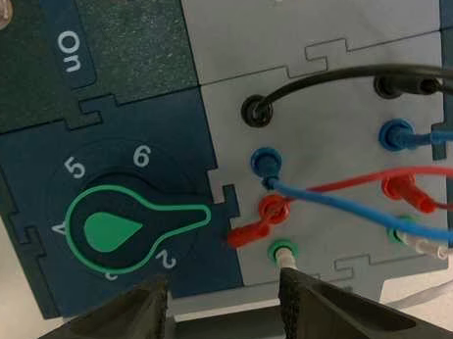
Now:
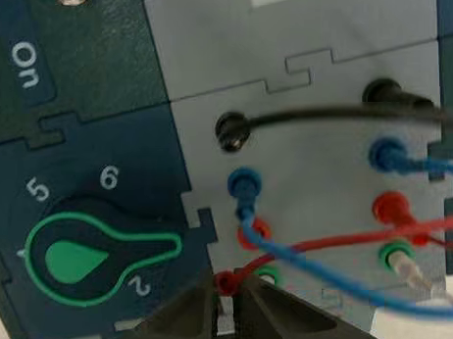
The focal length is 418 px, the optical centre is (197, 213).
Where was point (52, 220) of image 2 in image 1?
[91, 192]
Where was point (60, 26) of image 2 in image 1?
[102, 17]
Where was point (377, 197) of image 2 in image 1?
[386, 173]
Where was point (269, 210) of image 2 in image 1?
[287, 186]
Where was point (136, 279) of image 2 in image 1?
[164, 253]
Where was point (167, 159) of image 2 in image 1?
[195, 139]
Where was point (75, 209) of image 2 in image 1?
[112, 182]
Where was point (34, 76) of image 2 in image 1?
[77, 62]
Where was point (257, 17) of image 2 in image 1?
[280, 10]
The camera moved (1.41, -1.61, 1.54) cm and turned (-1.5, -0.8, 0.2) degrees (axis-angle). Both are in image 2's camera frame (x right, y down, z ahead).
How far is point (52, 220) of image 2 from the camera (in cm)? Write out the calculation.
Match in image 1: (91, 192)
Lens distortion: small
Without the rotation = (91, 192) rotated by (1.5, 0.8, -0.2) degrees = (97, 181)
Disparity in x = 97 − 52 = 45 px
Pixels from centre = 97 − 197 = -100 px
Depth = (focal length × move right − pixels from centre × move ahead) / disparity = (418 × 1.41 − (-100) × 1.54) / 45 = (589.38 − (-154)) / 45 = 743.38 / 45 = 16.5 cm
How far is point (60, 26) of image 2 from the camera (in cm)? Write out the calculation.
Match in image 1: (102, 17)
Lens distortion: small
Without the rotation = (102, 17) rotated by (1.5, 0.8, -0.2) degrees = (106, 4)
Disparity in x = 106 − 60 = 46 px
Pixels from centre = 106 − 197 = -91 px
Depth = (focal length × move right − pixels from centre × move ahead) / disparity = (418 × 1.41 − (-91) × 1.54) / 46 = (589.38 − (-140.14)) / 46 = 729.52 / 46 = 15.9 cm
